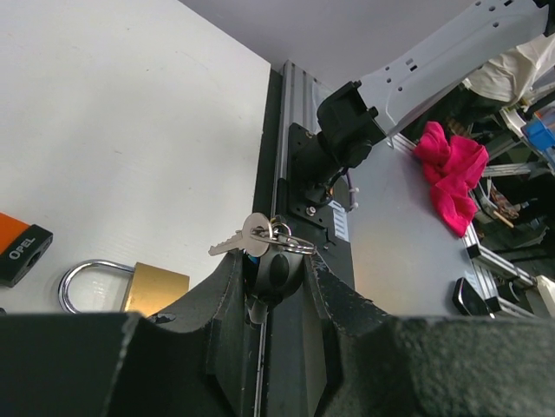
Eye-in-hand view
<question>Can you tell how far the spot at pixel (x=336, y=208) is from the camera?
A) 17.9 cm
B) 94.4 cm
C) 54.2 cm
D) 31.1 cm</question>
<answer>C</answer>
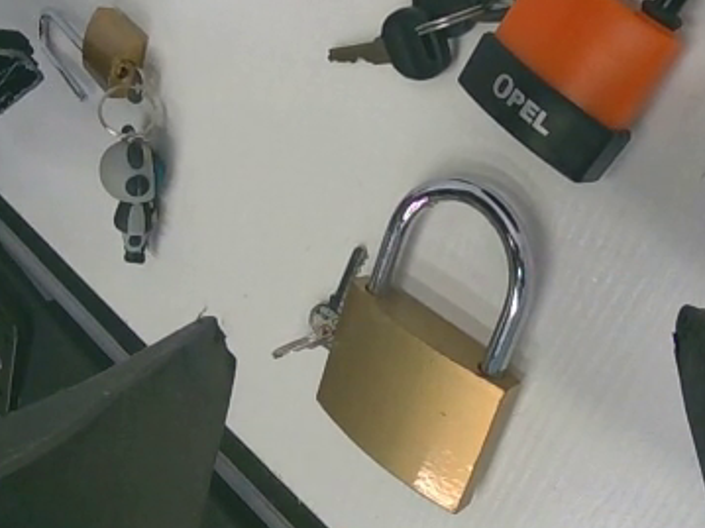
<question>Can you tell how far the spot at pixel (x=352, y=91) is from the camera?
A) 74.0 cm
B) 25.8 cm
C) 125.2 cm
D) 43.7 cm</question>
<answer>B</answer>
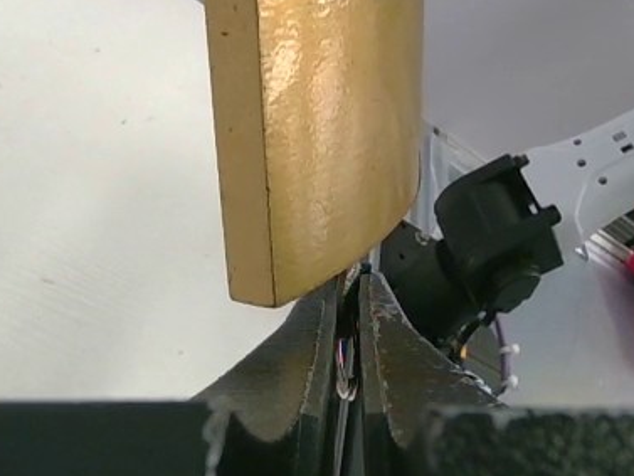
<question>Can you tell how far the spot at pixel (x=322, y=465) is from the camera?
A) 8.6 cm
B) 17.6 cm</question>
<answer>A</answer>
